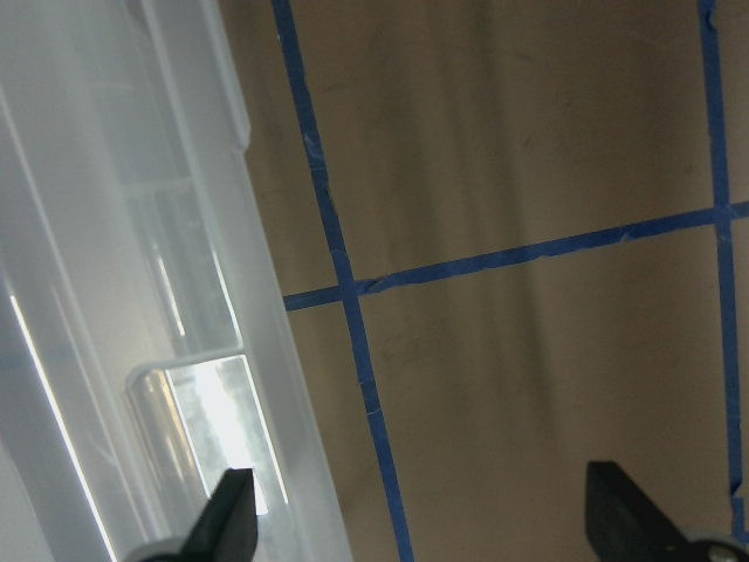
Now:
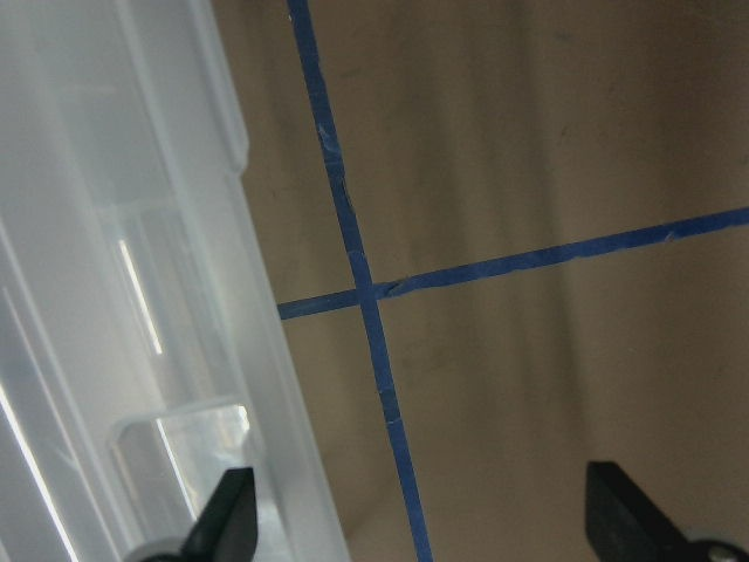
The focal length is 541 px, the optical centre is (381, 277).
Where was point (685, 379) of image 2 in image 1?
[643, 371]
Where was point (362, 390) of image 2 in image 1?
[344, 382]
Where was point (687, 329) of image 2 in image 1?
[643, 323]
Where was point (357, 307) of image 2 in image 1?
[340, 302]
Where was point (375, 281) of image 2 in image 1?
[356, 278]
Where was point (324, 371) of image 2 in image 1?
[308, 364]
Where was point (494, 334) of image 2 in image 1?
[467, 328]
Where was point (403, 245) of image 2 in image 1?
[382, 245]
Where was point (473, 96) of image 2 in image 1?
[445, 109]
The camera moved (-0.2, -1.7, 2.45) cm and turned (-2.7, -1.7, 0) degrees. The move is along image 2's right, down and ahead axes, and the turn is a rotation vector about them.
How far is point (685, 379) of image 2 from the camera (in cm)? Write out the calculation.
Same point in image 1: (643, 371)
Lens distortion: small
With the camera's turn undone = (643, 371) rotated by (2.7, 1.7, 0) degrees = (661, 346)
Shift in y = 346 − 379 = -33 px
Pixels from centre = 346 − 277 = 69 px
Depth = (focal length × move down − pixels from centre × move ahead) ÷ shift = (541 × (-1.7) − 69 × 2.45) ÷ (-33) = (-919.7 − 169.05) ÷ (-33) = -1088.75 ÷ (-33) = 33.0 cm
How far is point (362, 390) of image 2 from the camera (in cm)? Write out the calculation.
Same point in image 1: (344, 382)
Lens distortion: small
With the camera's turn undone = (344, 382) rotated by (2.7, 1.7, 0) degrees = (360, 356)
Shift in y = 356 − 390 = -34 px
Pixels from centre = 356 − 277 = 79 px
Depth = (focal length × move down − pixels from centre × move ahead) ÷ shift = (541 × (-1.7) − 79 × 2.45) ÷ (-34) = (-919.7 − 193.55) ÷ (-34) = -1113.25 ÷ (-34) = 32.7 cm
